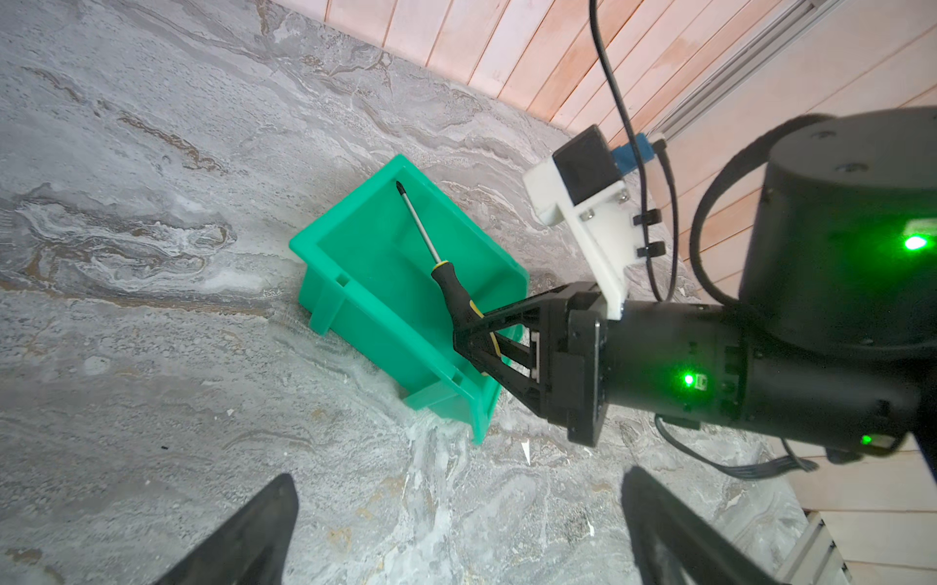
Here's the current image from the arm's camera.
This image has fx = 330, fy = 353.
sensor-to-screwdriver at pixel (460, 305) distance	21.8 centimeters
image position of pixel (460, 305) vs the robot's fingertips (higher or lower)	Higher
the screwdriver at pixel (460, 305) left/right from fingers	Left 0.1 centimeters
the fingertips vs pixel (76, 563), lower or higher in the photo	Higher
